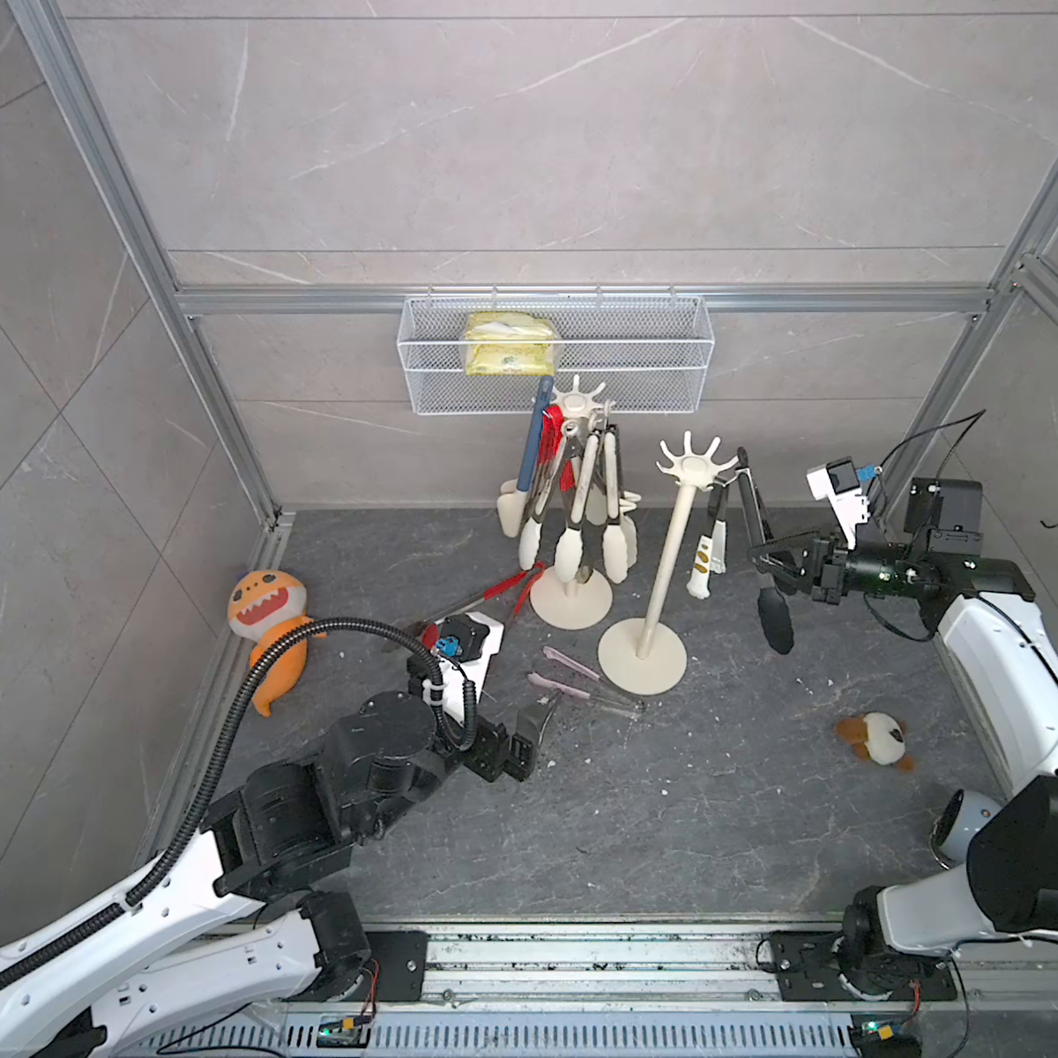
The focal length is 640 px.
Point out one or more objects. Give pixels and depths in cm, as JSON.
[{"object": "wide cream handle tongs", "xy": [614, 535], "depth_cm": 87.6}, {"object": "blue handle cream tongs", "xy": [512, 501], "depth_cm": 91.4}, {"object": "pink tip small tongs", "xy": [612, 699], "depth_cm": 98.1}, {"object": "brown white small toy", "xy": [879, 739], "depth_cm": 90.3}]
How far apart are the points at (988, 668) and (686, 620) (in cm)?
56.1
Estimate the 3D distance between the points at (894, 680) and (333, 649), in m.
0.888
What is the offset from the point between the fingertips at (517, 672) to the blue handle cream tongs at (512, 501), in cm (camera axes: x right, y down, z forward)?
-1.8, -19.6, 27.7
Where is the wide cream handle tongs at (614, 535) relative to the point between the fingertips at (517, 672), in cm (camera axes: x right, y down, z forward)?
12.2, -14.6, 23.8
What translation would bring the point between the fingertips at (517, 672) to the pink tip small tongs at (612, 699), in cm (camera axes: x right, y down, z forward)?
13.1, 10.0, 34.4
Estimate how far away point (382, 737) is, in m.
0.439
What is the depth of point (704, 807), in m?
0.876
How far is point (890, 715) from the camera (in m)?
0.933
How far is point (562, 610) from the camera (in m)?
1.086
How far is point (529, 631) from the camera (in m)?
1.057
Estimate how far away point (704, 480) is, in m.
0.705
